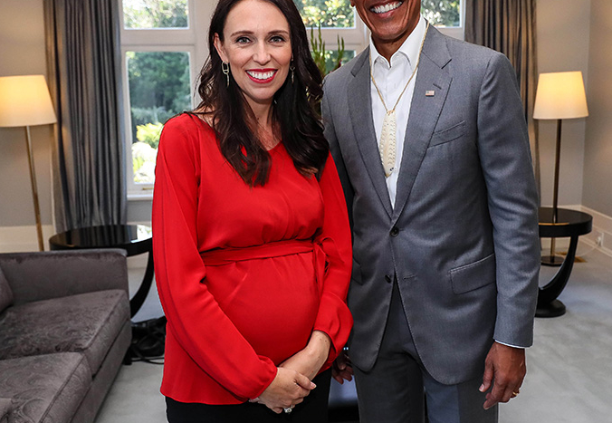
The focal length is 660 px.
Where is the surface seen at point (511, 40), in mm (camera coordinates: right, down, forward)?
(1614, -1341, 5072)

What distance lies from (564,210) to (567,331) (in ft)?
3.35

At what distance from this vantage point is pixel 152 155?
17.7 feet

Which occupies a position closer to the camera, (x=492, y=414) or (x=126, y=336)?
(x=492, y=414)

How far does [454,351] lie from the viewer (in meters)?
1.45

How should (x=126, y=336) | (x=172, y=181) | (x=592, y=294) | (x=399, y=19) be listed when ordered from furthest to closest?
(x=592, y=294), (x=126, y=336), (x=399, y=19), (x=172, y=181)

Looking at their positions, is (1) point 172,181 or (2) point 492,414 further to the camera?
(2) point 492,414

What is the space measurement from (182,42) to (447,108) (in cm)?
414

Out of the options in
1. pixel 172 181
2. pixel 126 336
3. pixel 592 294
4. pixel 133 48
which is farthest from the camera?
pixel 133 48

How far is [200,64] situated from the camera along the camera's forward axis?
5.17 meters

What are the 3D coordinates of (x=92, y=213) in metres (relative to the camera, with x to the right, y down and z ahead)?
(-1.62, 0.01, 5.09)

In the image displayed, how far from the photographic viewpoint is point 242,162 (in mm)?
1259

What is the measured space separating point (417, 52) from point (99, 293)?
2255 millimetres

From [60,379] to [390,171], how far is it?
1500 mm

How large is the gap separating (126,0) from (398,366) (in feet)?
14.4

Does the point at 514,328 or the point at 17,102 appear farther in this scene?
the point at 17,102

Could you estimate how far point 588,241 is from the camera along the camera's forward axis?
17.4 ft

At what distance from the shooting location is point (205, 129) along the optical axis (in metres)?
1.26

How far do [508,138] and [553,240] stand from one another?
4.00 m

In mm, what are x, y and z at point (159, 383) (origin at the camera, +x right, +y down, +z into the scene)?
(-702, 827, 3207)

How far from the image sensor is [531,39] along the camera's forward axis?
5.10 m

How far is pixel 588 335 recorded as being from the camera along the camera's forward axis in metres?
3.56

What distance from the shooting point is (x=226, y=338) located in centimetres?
121
